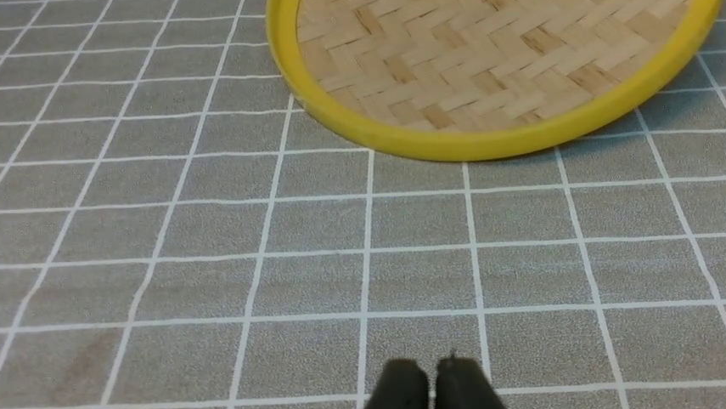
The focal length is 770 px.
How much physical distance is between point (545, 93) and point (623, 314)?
0.463ft

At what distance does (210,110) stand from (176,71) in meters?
0.055

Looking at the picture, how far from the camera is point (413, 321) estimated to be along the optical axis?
0.305 m

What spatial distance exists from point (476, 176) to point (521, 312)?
0.091 meters

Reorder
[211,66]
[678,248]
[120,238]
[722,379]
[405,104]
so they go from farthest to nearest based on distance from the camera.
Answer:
[211,66] → [405,104] → [120,238] → [678,248] → [722,379]

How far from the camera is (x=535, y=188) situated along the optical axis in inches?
14.29

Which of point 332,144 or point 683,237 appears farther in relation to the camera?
point 332,144

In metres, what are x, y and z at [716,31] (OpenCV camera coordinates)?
(0.216, -0.106, 0.461)

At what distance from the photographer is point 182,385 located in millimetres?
293

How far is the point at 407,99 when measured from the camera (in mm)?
418

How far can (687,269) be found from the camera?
0.313m

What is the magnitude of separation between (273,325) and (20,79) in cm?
27.6

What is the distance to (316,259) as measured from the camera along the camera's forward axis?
1.111 ft

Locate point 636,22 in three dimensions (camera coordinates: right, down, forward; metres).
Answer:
(0.146, -0.097, 0.406)

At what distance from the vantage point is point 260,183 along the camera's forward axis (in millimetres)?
386

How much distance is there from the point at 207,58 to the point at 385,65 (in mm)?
121

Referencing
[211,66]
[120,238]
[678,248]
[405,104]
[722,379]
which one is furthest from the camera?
[211,66]

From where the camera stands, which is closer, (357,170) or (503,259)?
(503,259)

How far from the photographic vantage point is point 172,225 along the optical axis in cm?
36.7

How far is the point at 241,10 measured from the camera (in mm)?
538

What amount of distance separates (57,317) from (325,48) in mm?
217

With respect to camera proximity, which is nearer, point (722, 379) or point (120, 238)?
point (722, 379)

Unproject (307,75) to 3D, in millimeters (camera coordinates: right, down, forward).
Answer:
(-31, -73, 438)
